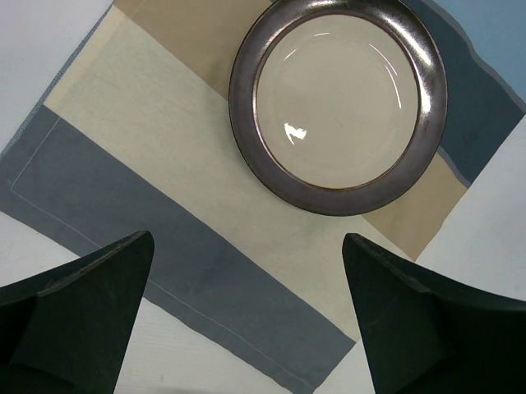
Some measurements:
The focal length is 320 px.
> Sideways adjustment for the plate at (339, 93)?
(A) 8.5 cm to the left
(B) 8.5 cm to the right
(B) 8.5 cm to the right
> How far forward until the jaws are level with the plate?
(A) 3.9 cm
(B) 12.0 cm
(C) 6.9 cm
(D) 20.9 cm
(D) 20.9 cm
